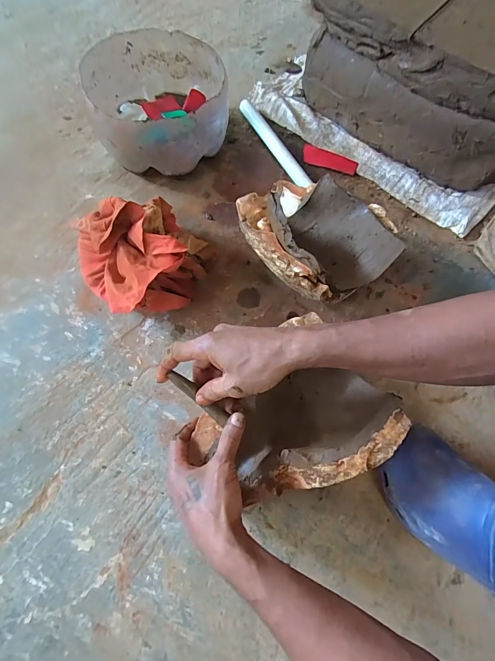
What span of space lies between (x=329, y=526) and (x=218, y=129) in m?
0.629

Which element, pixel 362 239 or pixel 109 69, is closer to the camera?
pixel 362 239

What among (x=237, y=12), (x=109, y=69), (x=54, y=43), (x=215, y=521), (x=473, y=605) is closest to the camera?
(x=215, y=521)

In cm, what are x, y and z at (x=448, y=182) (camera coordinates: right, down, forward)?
(36.9, -27.3, 63.2)

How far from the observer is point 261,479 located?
391 mm

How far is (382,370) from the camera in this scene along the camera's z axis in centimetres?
32.6

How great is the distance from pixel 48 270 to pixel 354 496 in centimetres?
56.9

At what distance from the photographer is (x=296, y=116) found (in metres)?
0.703

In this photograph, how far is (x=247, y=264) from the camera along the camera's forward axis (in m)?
0.578

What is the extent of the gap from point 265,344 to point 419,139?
51.4 centimetres

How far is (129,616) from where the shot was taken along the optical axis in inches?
15.45

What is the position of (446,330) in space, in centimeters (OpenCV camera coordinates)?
(17.4, 0.0, 29.9)

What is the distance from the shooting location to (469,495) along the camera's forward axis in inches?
15.50

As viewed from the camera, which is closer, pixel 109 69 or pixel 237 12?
pixel 109 69

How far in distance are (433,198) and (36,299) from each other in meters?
0.703

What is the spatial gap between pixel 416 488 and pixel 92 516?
1.315ft

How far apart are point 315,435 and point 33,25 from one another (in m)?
1.089

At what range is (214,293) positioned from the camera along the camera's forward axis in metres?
0.554

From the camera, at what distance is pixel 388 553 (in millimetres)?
423

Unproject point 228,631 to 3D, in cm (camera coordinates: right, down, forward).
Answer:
(-2.1, 34.3, 39.2)

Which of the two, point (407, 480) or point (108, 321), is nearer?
point (407, 480)

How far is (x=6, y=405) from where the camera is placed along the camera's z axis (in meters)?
0.470

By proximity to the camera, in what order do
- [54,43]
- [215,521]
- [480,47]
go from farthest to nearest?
1. [54,43]
2. [480,47]
3. [215,521]
